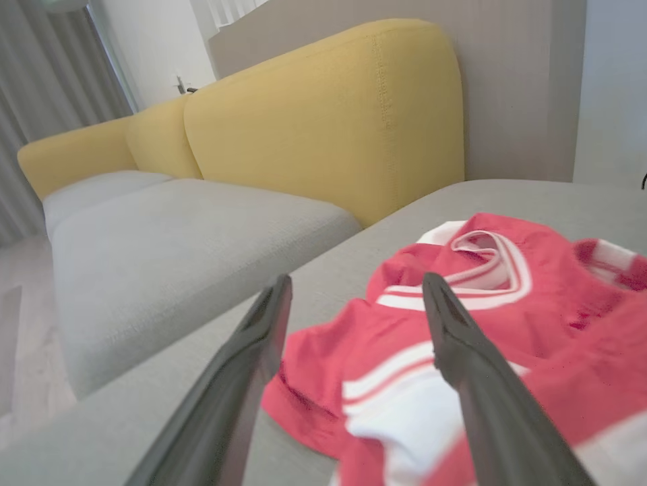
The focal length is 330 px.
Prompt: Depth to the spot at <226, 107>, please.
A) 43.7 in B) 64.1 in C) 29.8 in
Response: A

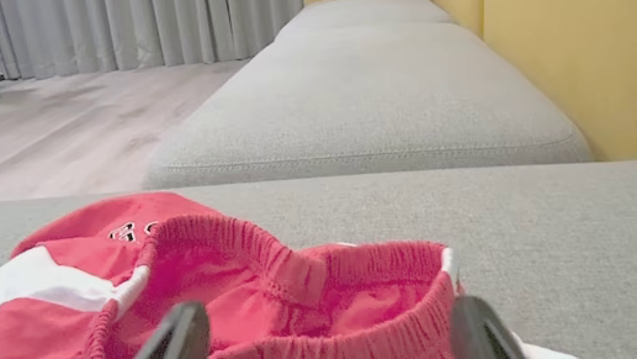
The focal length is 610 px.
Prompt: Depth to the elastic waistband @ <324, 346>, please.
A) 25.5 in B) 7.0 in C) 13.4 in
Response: B

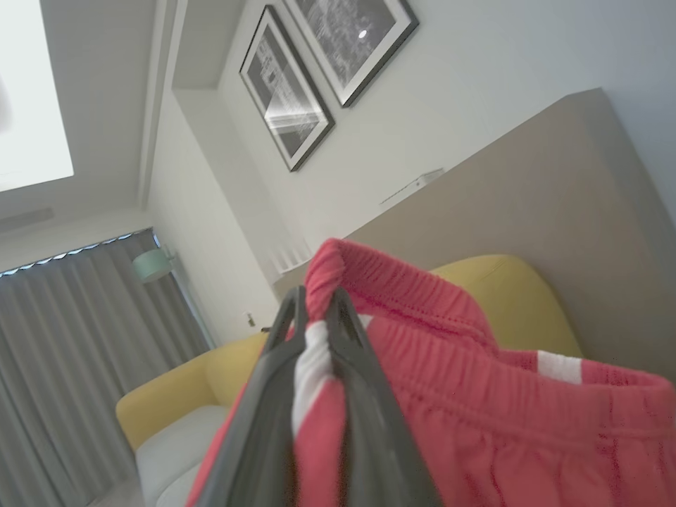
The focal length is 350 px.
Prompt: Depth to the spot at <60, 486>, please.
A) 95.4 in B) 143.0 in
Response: A

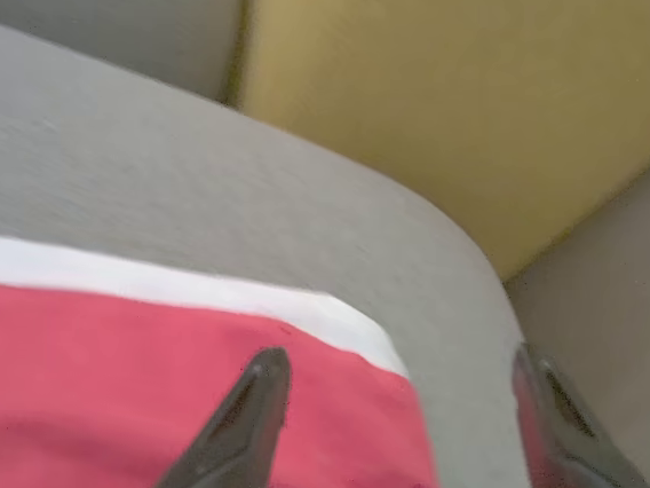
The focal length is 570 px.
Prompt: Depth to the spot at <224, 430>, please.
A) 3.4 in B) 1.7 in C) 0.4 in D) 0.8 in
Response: A

